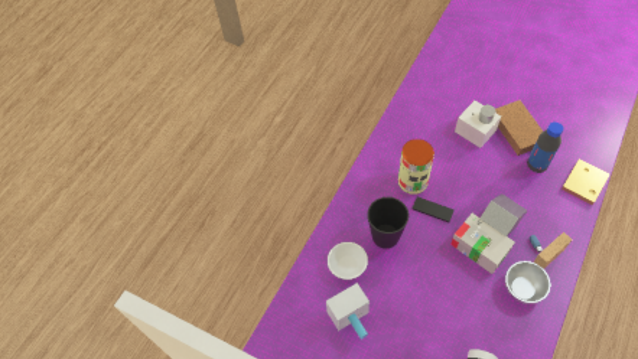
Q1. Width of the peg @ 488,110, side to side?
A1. 1.3 inches.

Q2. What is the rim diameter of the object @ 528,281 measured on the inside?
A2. 3.2 inches.

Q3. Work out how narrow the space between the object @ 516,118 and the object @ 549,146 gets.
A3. 0.5 inches.

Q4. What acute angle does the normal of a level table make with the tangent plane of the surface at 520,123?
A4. 90°.

